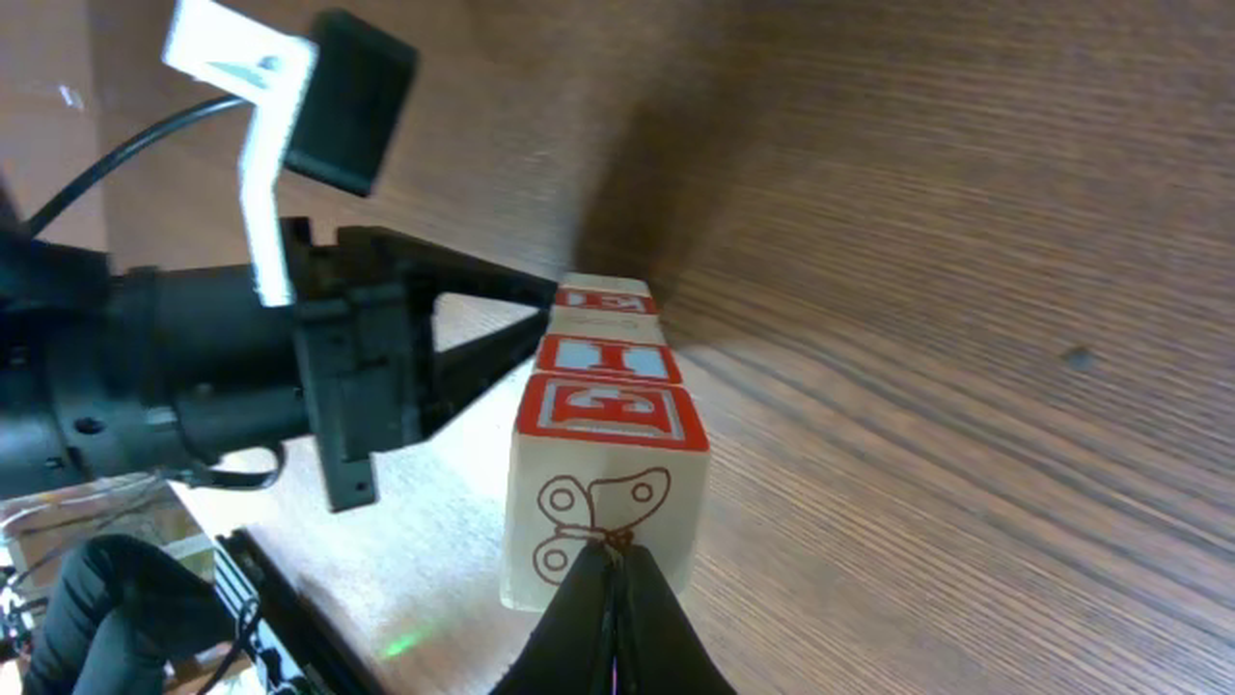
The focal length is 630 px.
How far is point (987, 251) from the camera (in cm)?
16.3
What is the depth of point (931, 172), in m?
0.169
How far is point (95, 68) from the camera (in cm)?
65.2
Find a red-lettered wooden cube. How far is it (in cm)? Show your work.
Pixel: (610, 456)
Edges: (507, 488), (699, 507)
Apparent size = √((699 - 507)² + (507 - 488)²) = 193 px
Real size ≈ 2.9 cm
Distance from the camera = focal length × real size / apparent size = 630 × 2.9 / 193 = 9.5 cm
